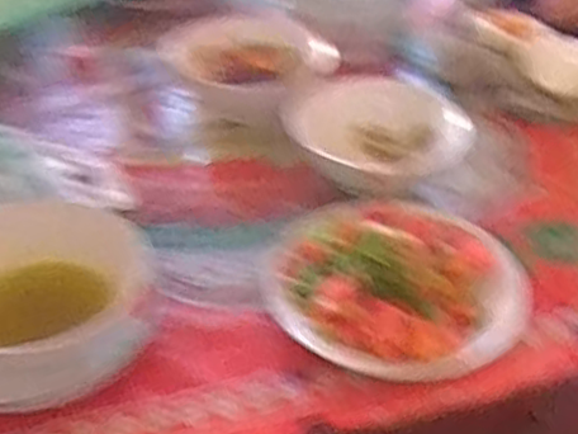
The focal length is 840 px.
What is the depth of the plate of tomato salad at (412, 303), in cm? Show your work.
Edge pixels: (266, 251), (527, 329)
Actual size: about 21.8 cm
Apparent size = sqrt((527 - 266)^2 + (329 - 251)^2) = 272 px
Depth = focal length * actual size / apparent size = 840 * 21.8 / 272 = 67.3 cm
